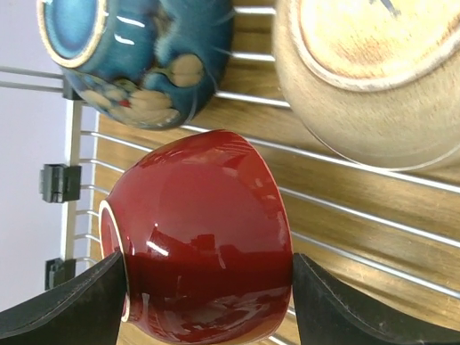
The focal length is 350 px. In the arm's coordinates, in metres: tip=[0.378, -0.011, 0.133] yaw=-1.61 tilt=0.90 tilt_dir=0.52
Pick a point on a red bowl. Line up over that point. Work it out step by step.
Red bowl: pixel (205, 241)
Going straight down, the gripper lands at: (209, 262)
Gap right in the picture ≈ 0.008 m
Gap up in the picture ≈ 0.012 m
Picture right, in the arm's axes = (cos(yaw), sin(yaw)) = (cos(-1.61), sin(-1.61)) = (-0.039, -0.999)
Picture up, in the arm's axes = (-sin(yaw), cos(yaw)) = (0.999, -0.039)
Move = gap right · picture right + gap up · picture up = 0.008 · (-0.039, -0.999) + 0.012 · (0.999, -0.039) = (0.012, -0.008) m
New position = tip + move = (0.378, -0.011) + (0.012, -0.008) = (0.390, -0.019) m
Distance to move = √(0.012² + (-0.008)²) = 0.014 m
Lined up before moving (within 0.02 m)? 0.014 < 0.02, so yes
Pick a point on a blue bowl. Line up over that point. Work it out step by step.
Blue bowl: pixel (138, 53)
Going straight down, the gripper lands at: (209, 262)
Gap right in the picture ≈ -0.058 m
Gap up in the picture ≈ 0.099 m
Picture right, in the arm's axes = (cos(yaw), sin(yaw)) = (cos(-1.61), sin(-1.61)) = (-0.039, -0.999)
Picture up, in the arm's axes = (-sin(yaw), cos(yaw)) = (0.999, -0.039)
Move = gap right · picture right + gap up · picture up = -0.058 · (-0.039, -0.999) + 0.099 · (0.999, -0.039) = (0.101, 0.054) m
New position = tip + move = (0.378, -0.011) + (0.101, 0.054) = (0.479, 0.043) m
Distance to move = √(0.101² + 0.054²) = 0.115 m
Lined up before moving (within 0.02 m)? 0.115 ≥ 0.02, so no
